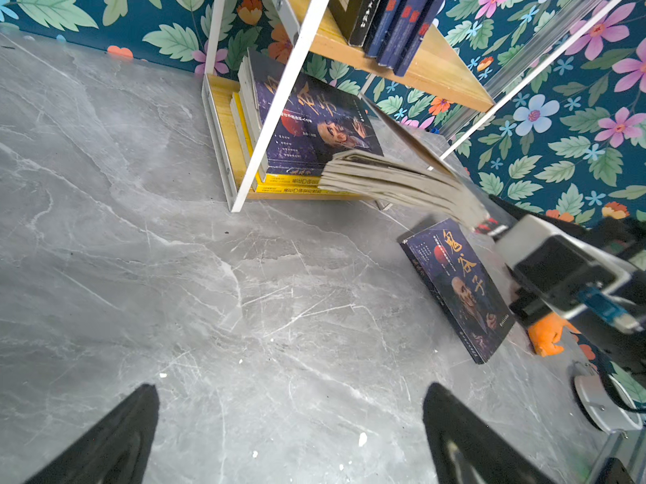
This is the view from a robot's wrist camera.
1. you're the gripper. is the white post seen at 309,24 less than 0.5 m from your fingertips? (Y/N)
Y.
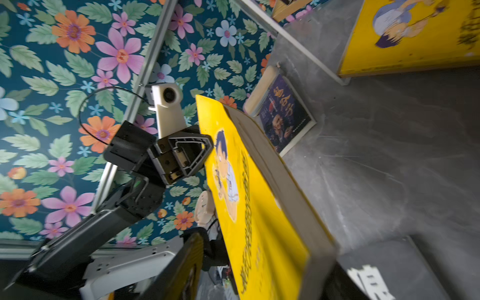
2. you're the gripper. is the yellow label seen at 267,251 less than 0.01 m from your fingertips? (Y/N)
N.
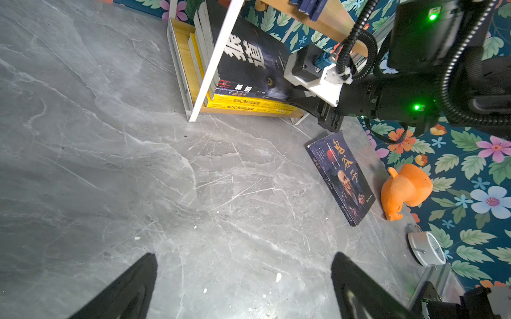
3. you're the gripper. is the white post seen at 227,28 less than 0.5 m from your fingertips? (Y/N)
Y.
